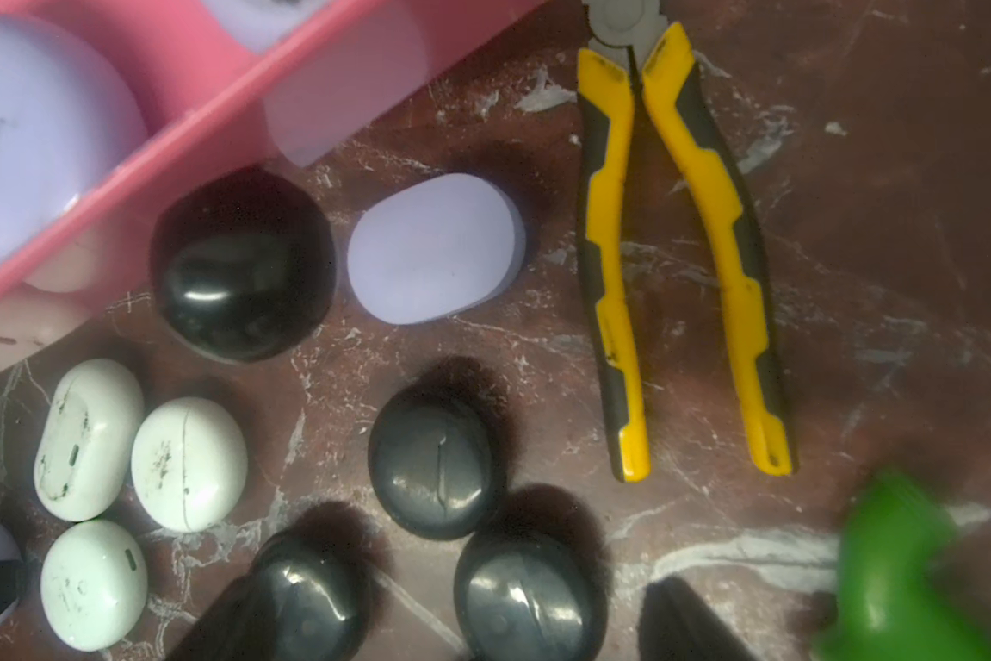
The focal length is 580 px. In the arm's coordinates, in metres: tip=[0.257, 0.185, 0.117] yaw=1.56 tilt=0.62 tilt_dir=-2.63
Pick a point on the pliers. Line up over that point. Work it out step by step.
Pliers: at (635, 61)
Where the gripper would land: (562, 455)
Error right in the image ≈ 0.026 m
Error up in the image ≈ 0.115 m
Image right, in the arm's axes = (cos(yaw), sin(yaw)) = (cos(1.56), sin(1.56)) = (0.011, 1.000)
Image up, in the arm's axes = (-sin(yaw), cos(yaw)) = (-1.000, 0.011)
Move = error right · image right + error up · image up = 0.026 · (0.011, 1.000) + 0.115 · (-1.000, 0.011) = (-0.115, 0.027) m
Target = tip + move = (0.257, 0.185) + (-0.115, 0.027) = (0.142, 0.212) m
Distance to move = √((-0.115)² + 0.027²) = 0.118 m
Lined up before the move (within 0.02 m)? 0.118 ≥ 0.02, so no
